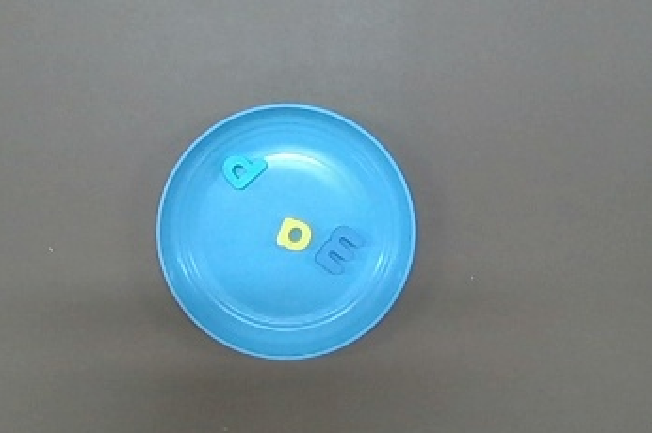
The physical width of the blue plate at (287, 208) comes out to 196 mm.
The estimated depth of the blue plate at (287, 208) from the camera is 574 mm.
